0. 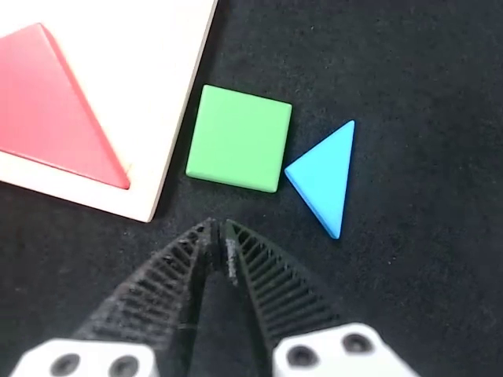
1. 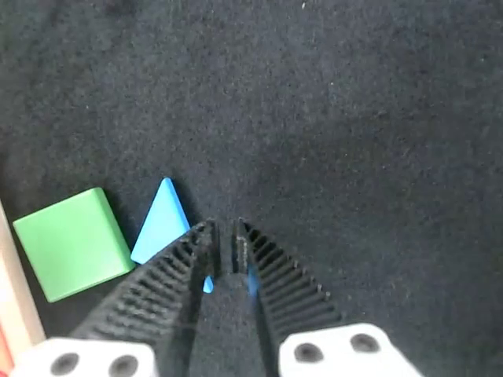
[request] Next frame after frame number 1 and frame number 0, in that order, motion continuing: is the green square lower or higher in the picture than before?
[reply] higher
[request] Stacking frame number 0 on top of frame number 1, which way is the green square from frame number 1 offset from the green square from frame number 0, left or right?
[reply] left
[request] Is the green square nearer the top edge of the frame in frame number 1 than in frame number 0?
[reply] no
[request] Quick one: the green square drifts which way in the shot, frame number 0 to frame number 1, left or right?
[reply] left
